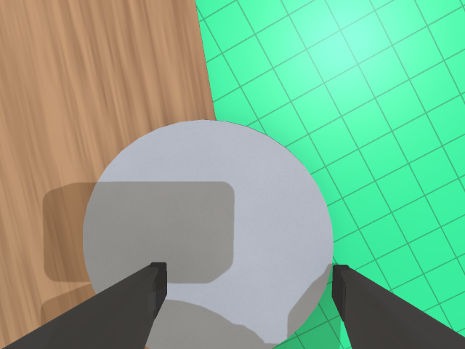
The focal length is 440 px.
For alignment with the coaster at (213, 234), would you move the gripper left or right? left
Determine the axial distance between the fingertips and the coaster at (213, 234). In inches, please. 0.3
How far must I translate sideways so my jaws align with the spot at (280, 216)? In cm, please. 1.2 right
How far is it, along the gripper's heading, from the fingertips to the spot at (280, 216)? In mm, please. 6
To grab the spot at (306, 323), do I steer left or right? right
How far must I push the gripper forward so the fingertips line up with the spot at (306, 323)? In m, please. 0.011
